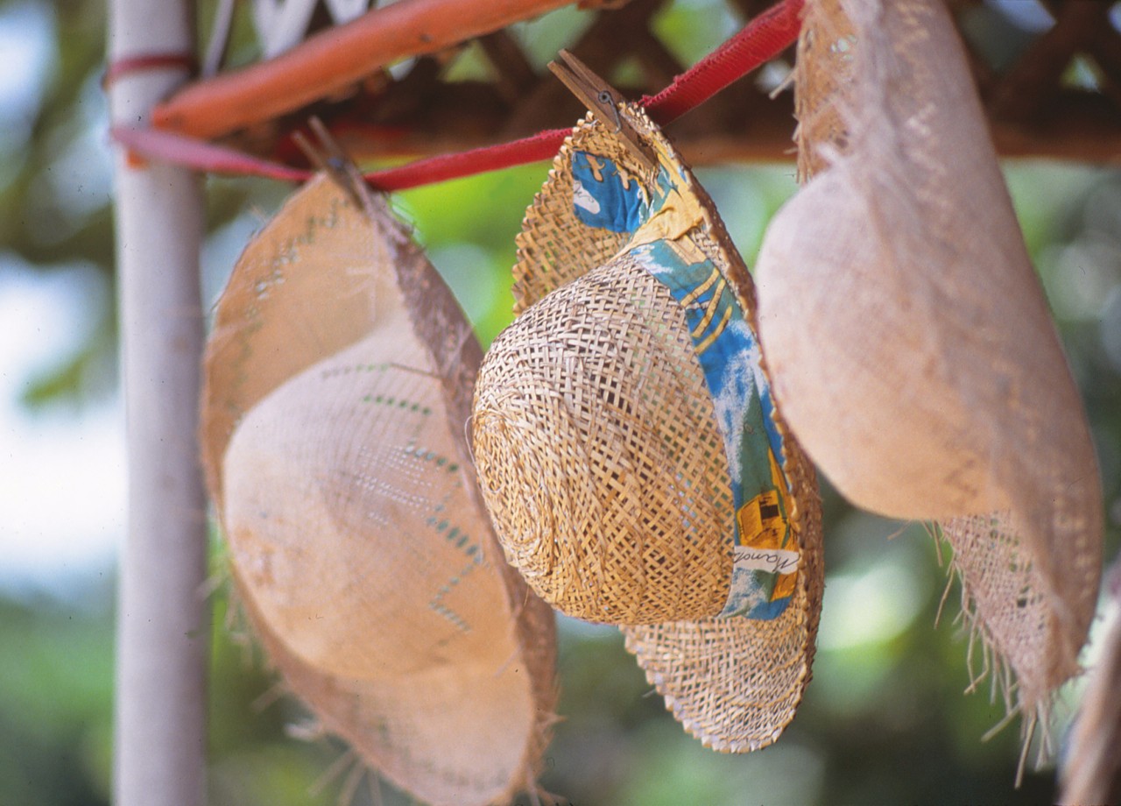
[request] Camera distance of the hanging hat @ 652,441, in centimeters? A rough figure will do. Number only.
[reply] 85
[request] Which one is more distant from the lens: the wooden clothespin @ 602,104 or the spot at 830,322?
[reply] wooden clothespin @ 602,104
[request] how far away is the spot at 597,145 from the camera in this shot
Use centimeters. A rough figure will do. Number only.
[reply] 93
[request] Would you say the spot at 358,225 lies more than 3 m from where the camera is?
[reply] No.
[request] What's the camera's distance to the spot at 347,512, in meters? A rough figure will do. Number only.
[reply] 1.04
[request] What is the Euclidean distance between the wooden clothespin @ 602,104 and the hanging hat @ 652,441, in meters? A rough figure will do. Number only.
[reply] 0.17
